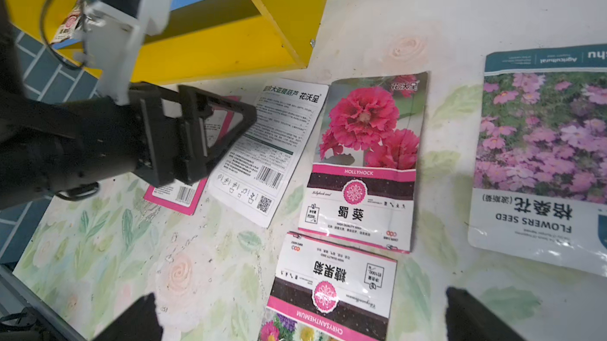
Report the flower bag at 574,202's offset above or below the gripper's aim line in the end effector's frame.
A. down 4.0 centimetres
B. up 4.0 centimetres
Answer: A
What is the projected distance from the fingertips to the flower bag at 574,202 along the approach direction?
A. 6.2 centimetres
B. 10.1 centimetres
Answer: B
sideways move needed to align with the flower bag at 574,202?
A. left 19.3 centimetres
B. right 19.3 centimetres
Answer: B
